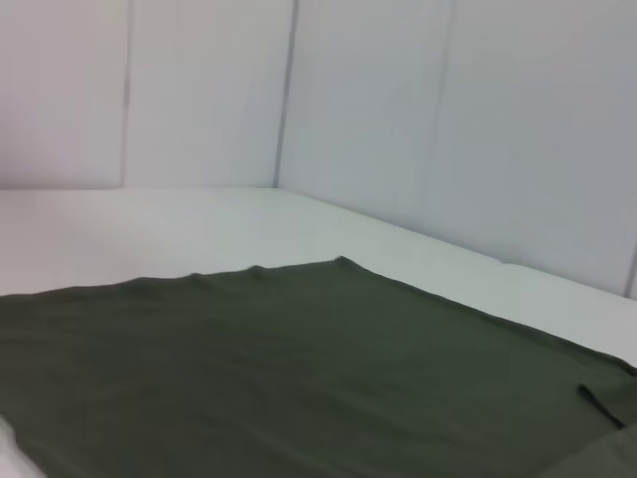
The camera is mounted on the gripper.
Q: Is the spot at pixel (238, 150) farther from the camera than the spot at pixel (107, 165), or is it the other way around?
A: the spot at pixel (238, 150)
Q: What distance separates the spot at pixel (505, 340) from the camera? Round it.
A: 63 cm
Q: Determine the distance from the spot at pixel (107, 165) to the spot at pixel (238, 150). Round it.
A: 29 cm
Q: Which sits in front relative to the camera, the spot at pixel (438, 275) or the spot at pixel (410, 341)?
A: the spot at pixel (410, 341)
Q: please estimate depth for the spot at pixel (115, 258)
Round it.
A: 73 cm
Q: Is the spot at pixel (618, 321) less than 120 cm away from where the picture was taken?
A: yes
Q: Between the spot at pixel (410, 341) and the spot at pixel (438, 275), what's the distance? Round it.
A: 29 cm
